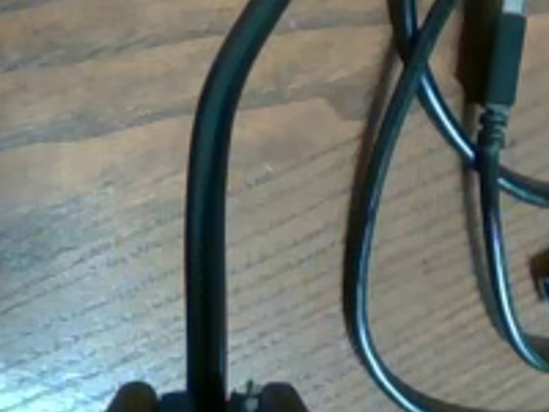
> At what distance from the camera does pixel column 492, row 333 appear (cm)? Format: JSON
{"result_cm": 23.0}
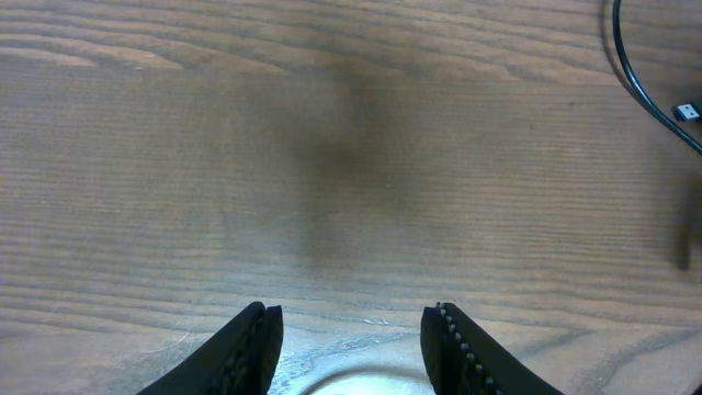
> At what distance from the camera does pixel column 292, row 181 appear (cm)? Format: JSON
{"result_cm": 24.4}
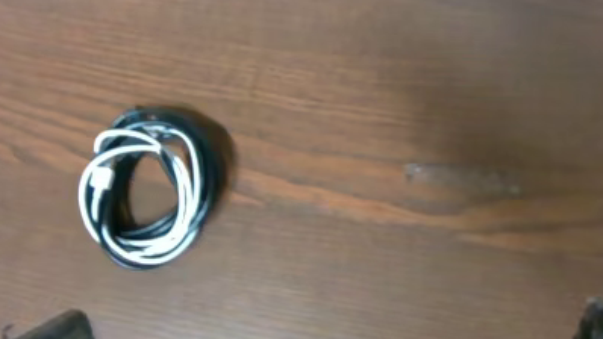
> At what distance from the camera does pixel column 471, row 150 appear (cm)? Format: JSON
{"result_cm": 35.7}
